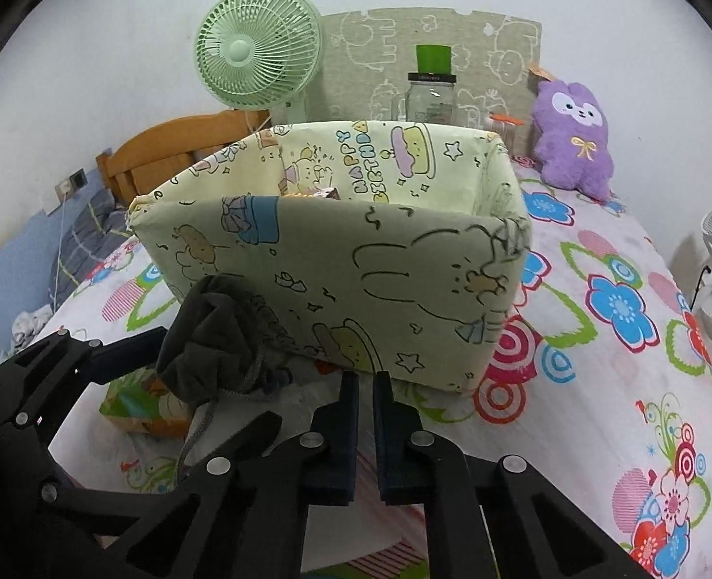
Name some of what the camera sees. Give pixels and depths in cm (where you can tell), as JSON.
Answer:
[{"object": "pale green cartoon-print fabric box", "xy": [346, 265], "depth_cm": 10.2}, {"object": "green fan", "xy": [257, 49]}, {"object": "flat cartoon-print pack", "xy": [140, 404], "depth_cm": 11.8}, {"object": "purple plush", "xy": [572, 136], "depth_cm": 29.9}, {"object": "printed board", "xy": [505, 49]}, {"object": "grey drawstring pouch", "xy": [212, 338], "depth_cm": 11.0}]

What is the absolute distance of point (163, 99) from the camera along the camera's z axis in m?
0.603

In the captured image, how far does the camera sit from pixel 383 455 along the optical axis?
0.236 ft

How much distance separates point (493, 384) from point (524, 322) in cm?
5.4

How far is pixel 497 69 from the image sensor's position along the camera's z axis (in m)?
0.371

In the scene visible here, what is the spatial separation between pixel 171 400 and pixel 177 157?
86.3 cm

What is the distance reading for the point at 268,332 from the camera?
156mm

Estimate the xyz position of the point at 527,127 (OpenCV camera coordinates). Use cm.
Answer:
(31.2, -30.5, 42.0)

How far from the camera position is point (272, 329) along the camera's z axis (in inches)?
5.98

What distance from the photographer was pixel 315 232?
0.317 ft

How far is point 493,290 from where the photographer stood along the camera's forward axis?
8.7 centimetres

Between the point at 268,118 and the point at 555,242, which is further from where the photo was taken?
the point at 268,118

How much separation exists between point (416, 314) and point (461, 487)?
64 millimetres

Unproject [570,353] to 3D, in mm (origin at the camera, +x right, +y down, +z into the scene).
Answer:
(134, 38, 146)

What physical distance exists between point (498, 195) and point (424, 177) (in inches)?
4.49

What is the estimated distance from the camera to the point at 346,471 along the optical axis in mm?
67

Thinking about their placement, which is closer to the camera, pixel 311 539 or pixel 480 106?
pixel 311 539

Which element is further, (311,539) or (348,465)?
(311,539)
